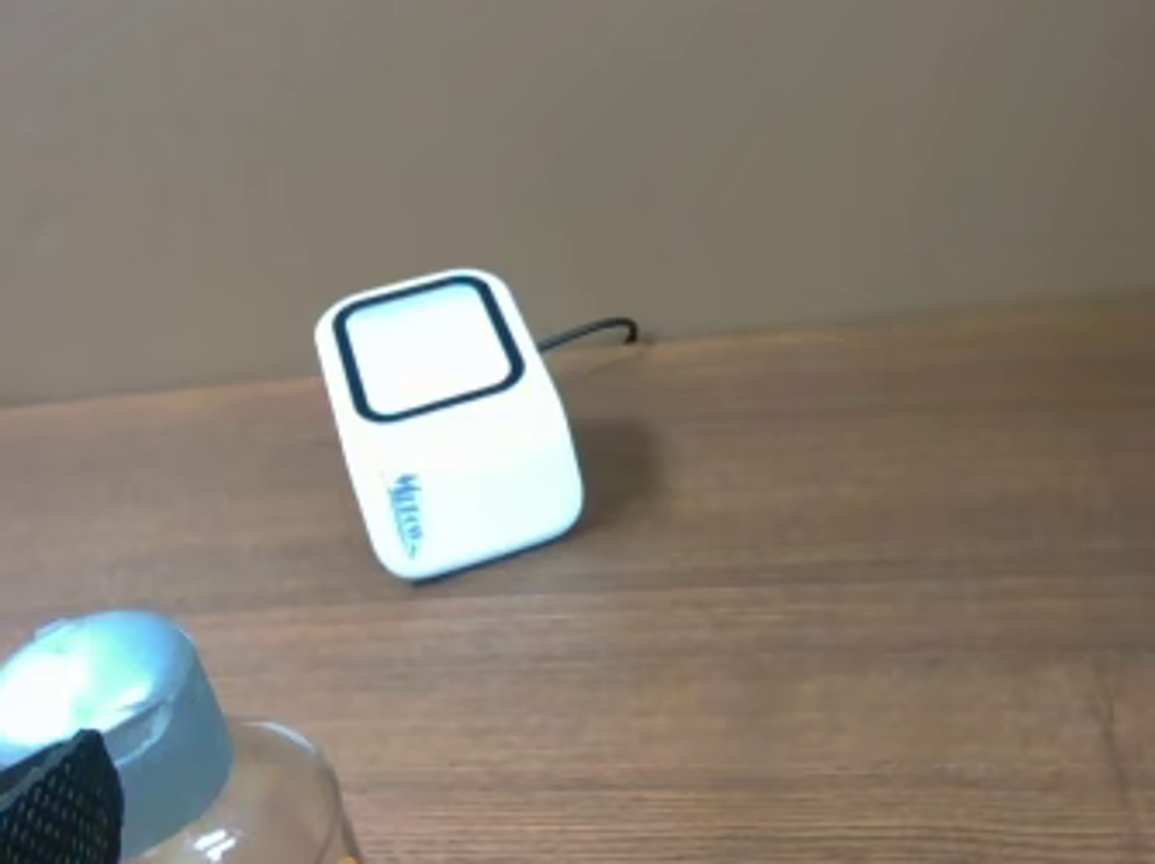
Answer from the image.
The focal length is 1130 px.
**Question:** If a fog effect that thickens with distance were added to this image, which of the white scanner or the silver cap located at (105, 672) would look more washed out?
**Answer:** The white scanner.

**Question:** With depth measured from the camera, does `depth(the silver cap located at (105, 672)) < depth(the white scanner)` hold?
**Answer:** Yes.

